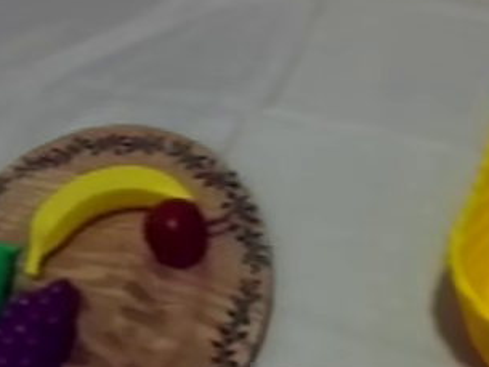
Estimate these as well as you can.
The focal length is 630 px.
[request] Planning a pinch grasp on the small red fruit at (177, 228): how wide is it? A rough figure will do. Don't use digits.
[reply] Two inches.
